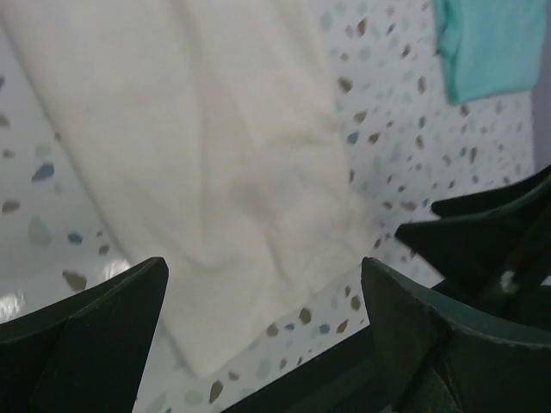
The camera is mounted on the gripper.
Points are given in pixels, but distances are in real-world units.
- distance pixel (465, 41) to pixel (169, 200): 0.421 metres
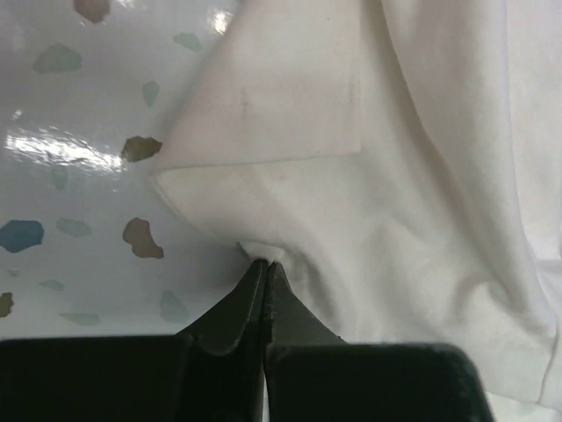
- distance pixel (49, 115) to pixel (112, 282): 0.066 metres
